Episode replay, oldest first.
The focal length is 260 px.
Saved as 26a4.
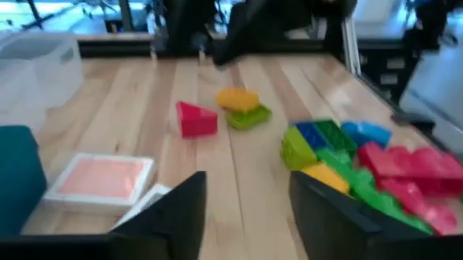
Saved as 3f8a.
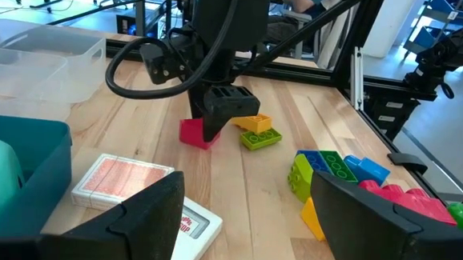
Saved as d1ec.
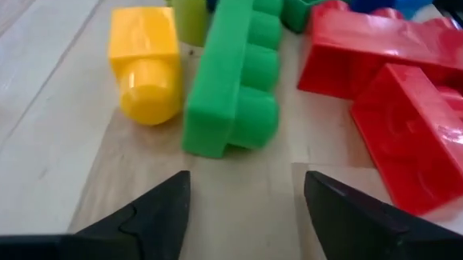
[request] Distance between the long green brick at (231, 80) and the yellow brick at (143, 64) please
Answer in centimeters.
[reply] 4.0 cm
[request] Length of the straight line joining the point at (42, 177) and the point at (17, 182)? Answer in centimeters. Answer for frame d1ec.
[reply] 1.0 cm
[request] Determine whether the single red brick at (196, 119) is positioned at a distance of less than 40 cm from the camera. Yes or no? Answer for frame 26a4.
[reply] yes
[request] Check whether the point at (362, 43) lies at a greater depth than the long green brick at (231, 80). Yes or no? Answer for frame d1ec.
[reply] yes
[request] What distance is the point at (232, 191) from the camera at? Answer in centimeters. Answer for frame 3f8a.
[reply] 32.3 cm
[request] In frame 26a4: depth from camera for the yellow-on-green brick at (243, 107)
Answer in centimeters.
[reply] 37.6 cm
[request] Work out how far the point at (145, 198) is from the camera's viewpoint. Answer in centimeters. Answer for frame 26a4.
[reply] 24.3 cm
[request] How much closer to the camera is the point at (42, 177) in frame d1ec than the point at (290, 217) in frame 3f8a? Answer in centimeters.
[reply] 19.6 cm
